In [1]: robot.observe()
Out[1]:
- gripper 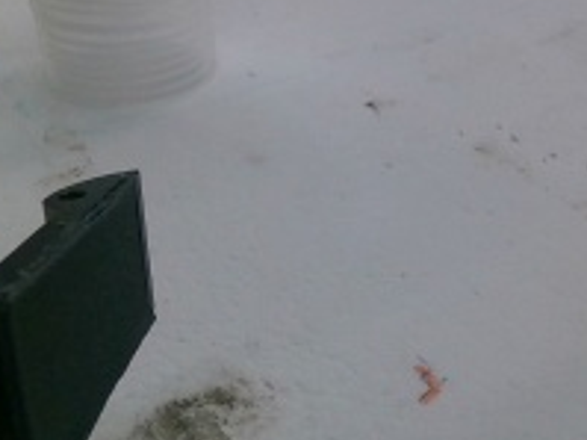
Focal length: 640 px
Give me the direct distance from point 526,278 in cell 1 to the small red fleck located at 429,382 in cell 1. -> Around 5.0 cm.
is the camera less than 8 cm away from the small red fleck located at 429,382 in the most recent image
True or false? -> False.
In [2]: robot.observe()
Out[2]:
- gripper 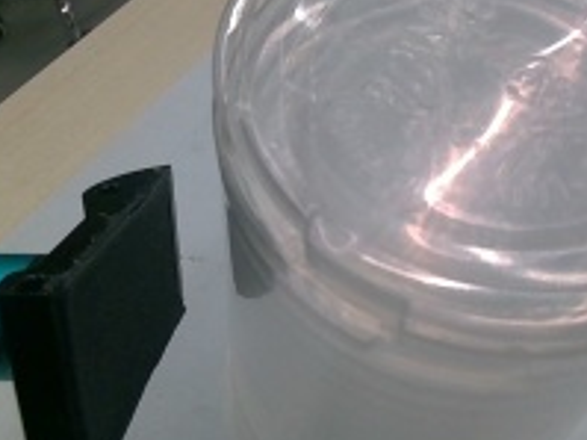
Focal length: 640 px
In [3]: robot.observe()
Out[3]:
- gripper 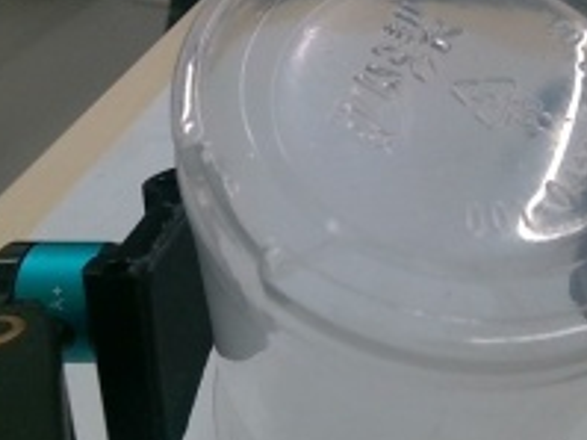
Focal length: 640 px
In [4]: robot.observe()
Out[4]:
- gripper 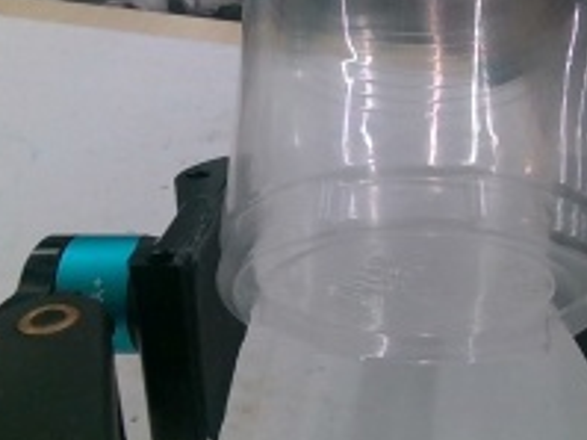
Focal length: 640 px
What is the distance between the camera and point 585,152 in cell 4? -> Around 7.9 cm.
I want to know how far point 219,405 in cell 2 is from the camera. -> Around 22.3 cm.
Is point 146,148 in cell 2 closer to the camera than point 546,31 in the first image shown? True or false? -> True.
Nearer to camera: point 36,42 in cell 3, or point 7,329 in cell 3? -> Point 7,329 in cell 3.
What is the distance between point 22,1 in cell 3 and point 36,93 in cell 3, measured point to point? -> Around 65.7 cm.
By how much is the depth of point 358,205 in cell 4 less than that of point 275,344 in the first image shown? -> 8.7 cm.
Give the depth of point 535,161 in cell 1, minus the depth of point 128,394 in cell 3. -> 14.8 cm.
